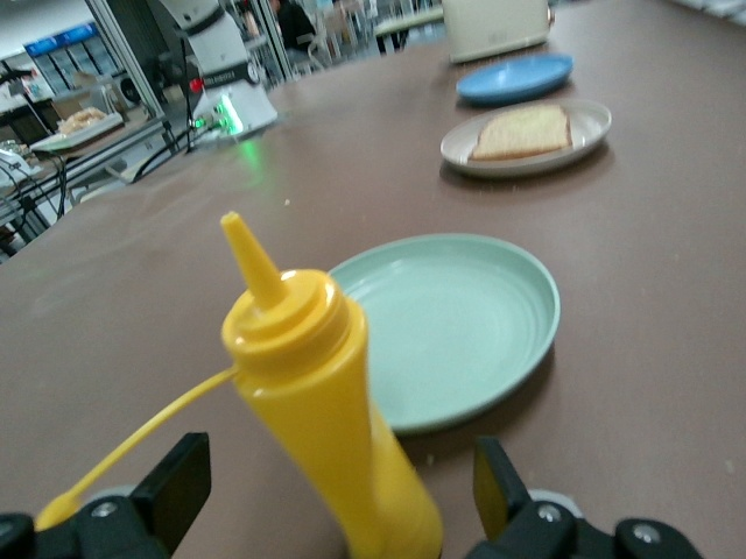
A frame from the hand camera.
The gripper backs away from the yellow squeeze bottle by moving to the right.
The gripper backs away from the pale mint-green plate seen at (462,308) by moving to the left.
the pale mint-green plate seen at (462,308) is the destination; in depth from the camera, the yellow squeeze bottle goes farther
